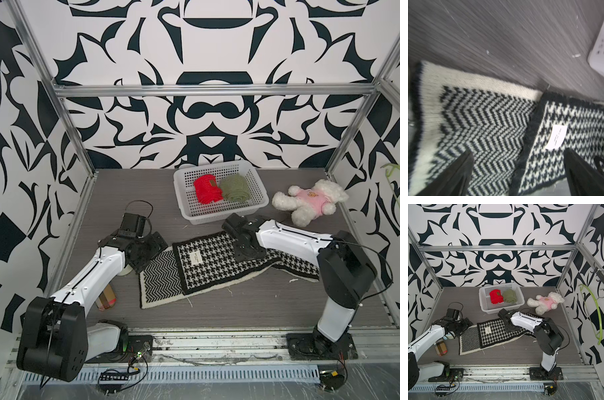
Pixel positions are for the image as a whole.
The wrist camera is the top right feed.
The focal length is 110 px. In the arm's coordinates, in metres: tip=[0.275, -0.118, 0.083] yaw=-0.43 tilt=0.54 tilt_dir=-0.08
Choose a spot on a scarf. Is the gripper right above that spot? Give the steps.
Scarf: at (486, 122)
Where the gripper would land: (492, 122)
Gap right in the image ≈ -0.009 m
Gap up in the image ≈ 0.003 m
Image right, in the arm's axes = (cos(yaw), sin(yaw)) = (cos(-0.43), sin(-0.43)) = (0.909, -0.417)
Image up, in the arm's axes = (-sin(yaw), cos(yaw)) = (0.417, 0.909)
Move = gap right * image right + gap up * image up = -0.009 * (0.909, -0.417) + 0.003 * (0.417, 0.909) = (-0.007, 0.006) m
New position = tip + move = (0.275, -0.118) + (-0.007, 0.006) = (0.268, -0.112) m
Distance to move = sqrt((-0.007)^2 + 0.006^2) = 0.009 m
Lined up (within 0.02 m)? 0.009 < 0.02, so yes
